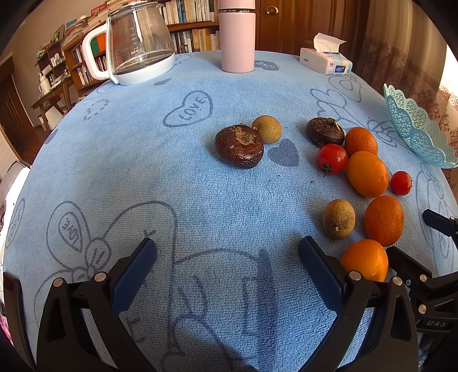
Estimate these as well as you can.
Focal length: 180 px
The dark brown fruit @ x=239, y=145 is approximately 4.0 cm in width.
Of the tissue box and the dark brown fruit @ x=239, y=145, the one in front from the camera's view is the dark brown fruit.
